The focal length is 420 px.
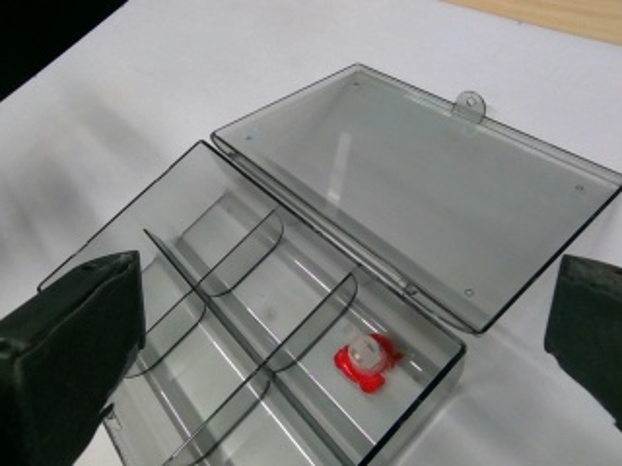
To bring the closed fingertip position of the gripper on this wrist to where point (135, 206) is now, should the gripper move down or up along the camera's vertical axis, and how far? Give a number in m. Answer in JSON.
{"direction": "up", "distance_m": 0.021}

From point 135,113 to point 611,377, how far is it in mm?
377

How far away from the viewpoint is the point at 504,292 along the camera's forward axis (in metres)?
0.198

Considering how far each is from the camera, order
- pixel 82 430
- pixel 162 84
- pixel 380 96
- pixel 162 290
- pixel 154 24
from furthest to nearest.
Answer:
1. pixel 154 24
2. pixel 162 84
3. pixel 380 96
4. pixel 162 290
5. pixel 82 430

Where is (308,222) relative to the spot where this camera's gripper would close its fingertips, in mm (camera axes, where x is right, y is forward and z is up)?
(-8, 83, 11)

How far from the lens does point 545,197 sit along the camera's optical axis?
0.708 ft

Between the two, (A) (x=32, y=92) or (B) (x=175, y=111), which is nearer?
(B) (x=175, y=111)

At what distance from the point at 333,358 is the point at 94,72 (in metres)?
0.389

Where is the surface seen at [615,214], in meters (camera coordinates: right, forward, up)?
(0.143, 0.202, 0.009)

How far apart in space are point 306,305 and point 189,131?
18.3 centimetres

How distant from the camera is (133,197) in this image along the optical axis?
1.011 ft

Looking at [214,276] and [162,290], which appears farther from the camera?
[162,290]

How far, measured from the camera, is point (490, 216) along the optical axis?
21.9cm

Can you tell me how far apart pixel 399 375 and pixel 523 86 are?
0.187 metres

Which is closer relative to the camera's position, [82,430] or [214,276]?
[82,430]

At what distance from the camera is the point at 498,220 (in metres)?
0.217

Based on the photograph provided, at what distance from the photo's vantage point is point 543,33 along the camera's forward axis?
0.890 ft

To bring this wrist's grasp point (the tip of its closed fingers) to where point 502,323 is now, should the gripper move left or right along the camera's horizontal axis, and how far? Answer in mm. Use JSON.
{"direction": "right", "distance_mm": 80}

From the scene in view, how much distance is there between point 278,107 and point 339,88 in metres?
0.046

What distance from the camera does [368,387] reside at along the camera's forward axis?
18.9 centimetres

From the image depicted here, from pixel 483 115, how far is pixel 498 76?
34mm

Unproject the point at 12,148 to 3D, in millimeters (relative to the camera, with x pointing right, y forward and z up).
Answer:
(-287, 396, 81)

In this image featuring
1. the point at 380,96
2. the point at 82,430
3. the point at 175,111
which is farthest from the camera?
the point at 175,111

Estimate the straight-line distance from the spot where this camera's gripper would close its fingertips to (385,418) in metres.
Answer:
0.106

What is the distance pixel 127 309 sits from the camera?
0.247 feet

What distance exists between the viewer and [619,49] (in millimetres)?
249

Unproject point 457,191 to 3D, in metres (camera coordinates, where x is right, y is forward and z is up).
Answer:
(0.080, 0.232, 0.023)
